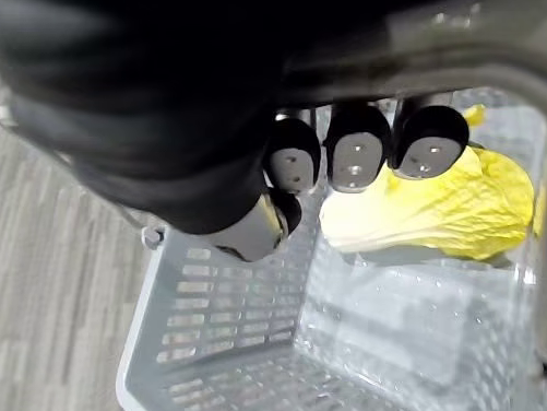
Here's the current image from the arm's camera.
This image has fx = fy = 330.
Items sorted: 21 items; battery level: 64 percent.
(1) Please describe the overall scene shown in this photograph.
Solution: A black robotic hand with grey fingertip pads reaches over a light grey plastic basket with slotted sides. A yellow and white leafy item resembling a cabbage is visible by the fingers. A grey, streaked floor can be seen to the left of the basket.
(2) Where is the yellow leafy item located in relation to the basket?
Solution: In the basket.
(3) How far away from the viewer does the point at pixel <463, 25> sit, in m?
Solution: 0.054 m
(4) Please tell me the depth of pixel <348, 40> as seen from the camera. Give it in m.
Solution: 0.061 m
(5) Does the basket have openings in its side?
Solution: Yes, it does.
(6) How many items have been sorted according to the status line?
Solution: 21 items.
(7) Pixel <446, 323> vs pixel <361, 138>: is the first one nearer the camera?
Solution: no
